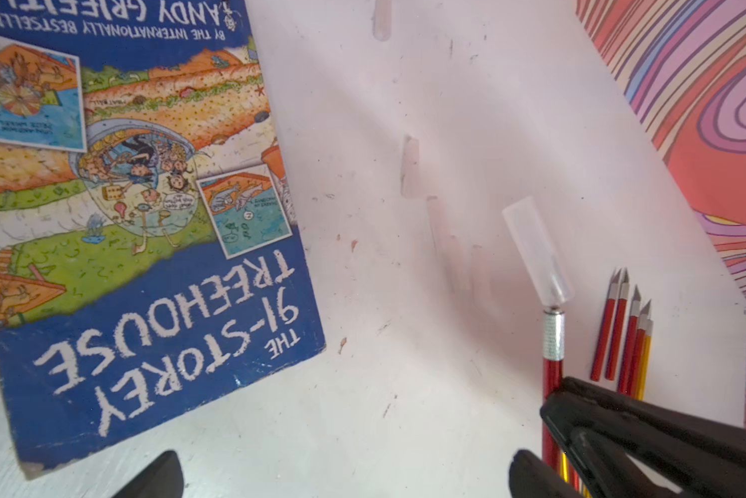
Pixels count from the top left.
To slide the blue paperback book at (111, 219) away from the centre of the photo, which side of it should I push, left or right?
Right.

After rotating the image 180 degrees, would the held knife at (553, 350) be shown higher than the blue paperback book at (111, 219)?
Yes.

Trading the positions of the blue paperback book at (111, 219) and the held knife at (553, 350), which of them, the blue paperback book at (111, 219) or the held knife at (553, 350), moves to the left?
The held knife.

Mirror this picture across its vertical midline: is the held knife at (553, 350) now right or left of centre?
Left.

